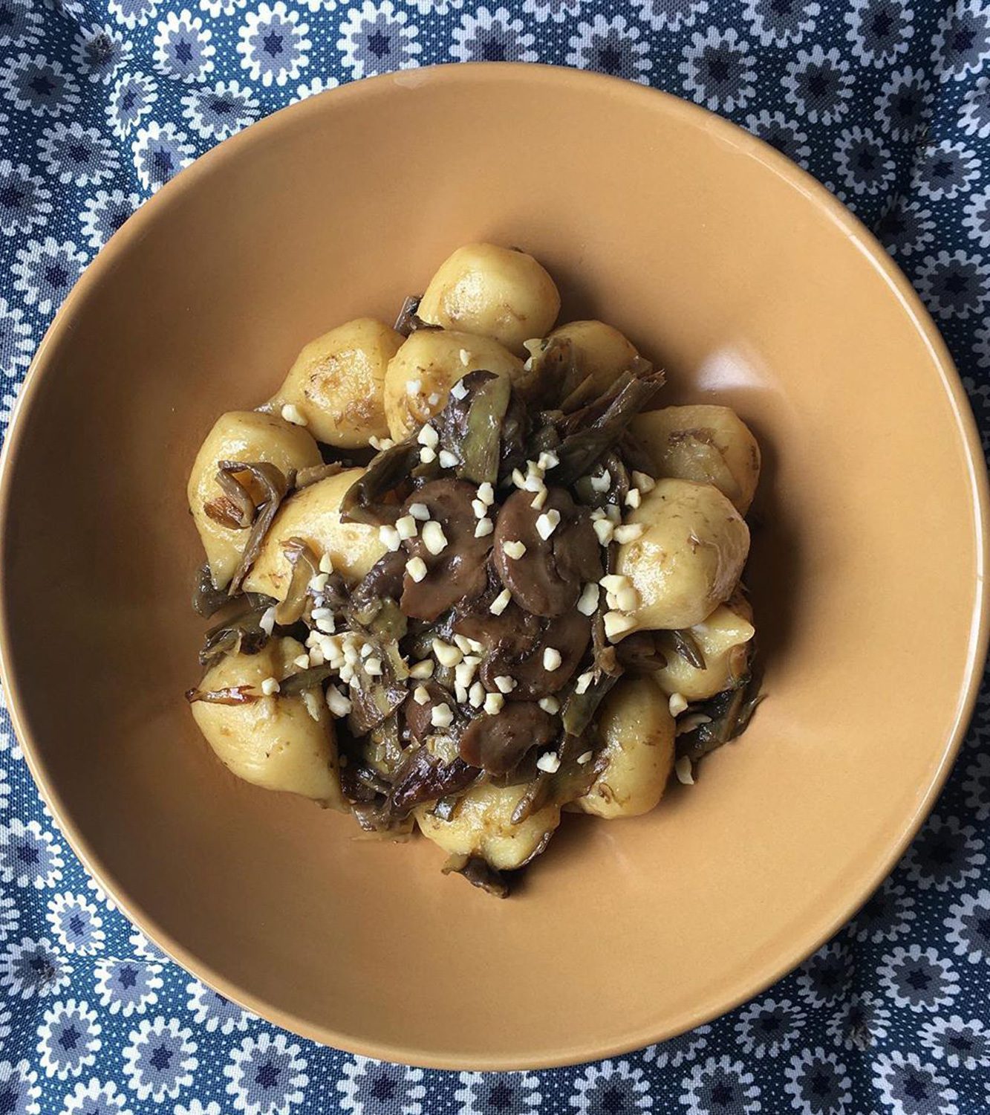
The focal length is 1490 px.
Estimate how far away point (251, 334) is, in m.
0.388
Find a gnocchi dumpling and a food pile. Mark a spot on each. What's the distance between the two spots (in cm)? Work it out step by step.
Gnocchi dumpling: pixel (243, 448), depth ≈ 37.2 cm
Food pile: pixel (472, 571), depth ≈ 34.6 cm
Offset in the image plane ≈ 6.5 cm
Depth offset = 37.2 − 34.6 = 2.6 cm
Straight-line distance = √(offset in the image plane² + depth offset²) = √(6.5² + 2.6²) = 7.0 cm
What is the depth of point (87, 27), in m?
0.435
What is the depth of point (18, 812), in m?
0.443
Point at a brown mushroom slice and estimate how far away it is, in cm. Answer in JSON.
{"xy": [454, 557], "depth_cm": 34.6}
